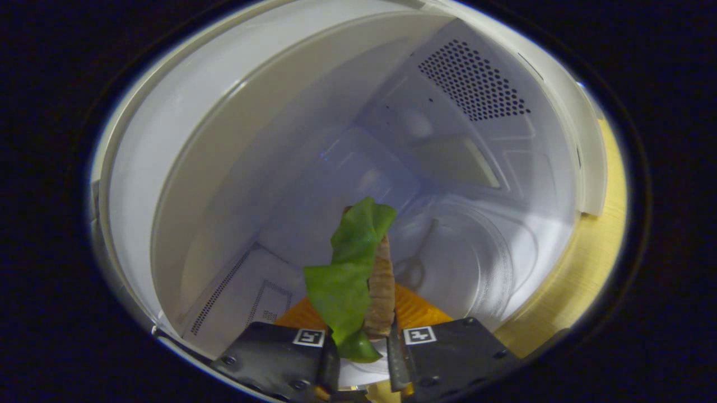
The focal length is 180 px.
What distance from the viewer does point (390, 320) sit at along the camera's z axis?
0.07 metres

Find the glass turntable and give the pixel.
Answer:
[476, 262]

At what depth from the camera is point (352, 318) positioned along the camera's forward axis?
74 millimetres

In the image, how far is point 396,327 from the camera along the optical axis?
68 mm

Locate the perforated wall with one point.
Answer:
(476, 84)

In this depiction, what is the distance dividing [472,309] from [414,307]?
0.210ft

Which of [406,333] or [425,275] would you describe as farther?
[425,275]

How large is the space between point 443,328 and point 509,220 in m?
0.14

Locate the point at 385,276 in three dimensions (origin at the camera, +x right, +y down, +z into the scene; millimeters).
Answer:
(16, 48, 97)

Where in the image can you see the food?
[355,279]

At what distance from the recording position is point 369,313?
7.7 cm

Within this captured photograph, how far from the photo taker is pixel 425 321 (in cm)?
6.9

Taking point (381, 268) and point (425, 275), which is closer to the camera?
point (381, 268)

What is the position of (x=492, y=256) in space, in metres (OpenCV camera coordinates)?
(0.119, 0.052, 0.119)

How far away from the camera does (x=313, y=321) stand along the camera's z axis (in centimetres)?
7.3

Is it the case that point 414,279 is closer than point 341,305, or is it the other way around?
point 341,305

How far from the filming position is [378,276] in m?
0.10

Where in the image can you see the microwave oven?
(236, 168)

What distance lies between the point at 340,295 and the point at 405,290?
0.05 metres

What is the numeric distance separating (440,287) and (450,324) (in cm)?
8.3

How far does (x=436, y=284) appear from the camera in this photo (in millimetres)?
139
